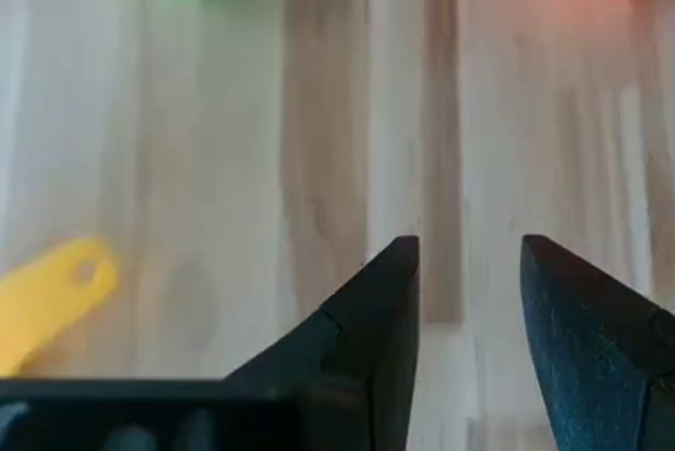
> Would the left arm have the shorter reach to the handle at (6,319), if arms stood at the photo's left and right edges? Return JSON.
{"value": "yes"}
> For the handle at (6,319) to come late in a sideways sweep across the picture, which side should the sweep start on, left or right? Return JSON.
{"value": "right"}
